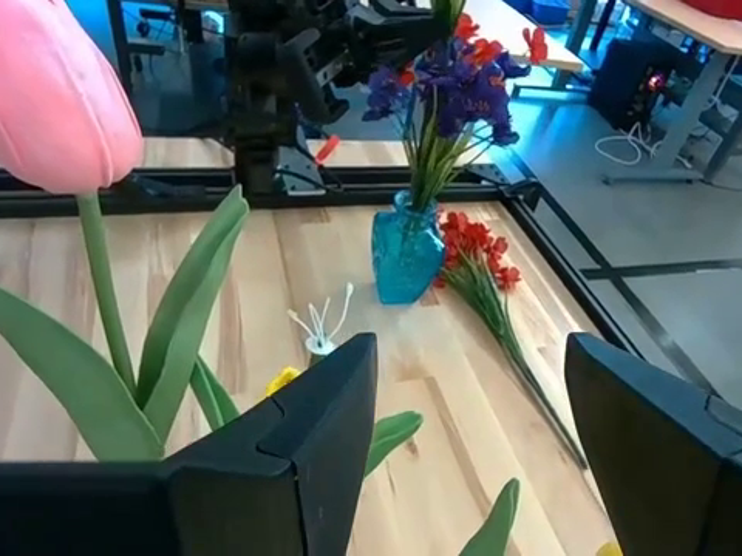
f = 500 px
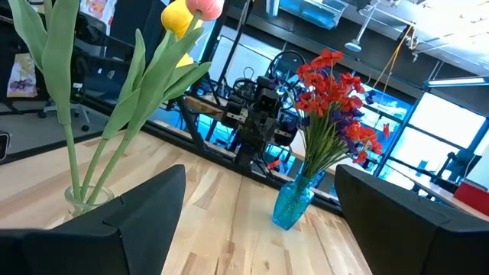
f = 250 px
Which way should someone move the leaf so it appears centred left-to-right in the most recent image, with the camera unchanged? Right
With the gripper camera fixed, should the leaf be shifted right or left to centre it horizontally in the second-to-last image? Right
